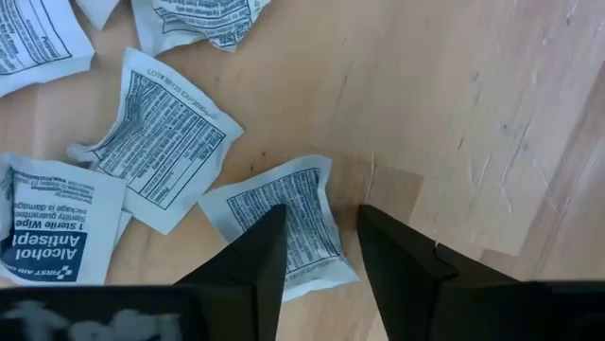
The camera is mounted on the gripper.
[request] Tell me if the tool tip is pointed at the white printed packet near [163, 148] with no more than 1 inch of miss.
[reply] no
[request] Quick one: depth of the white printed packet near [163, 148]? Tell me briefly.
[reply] Estimated at 4.0 inches.
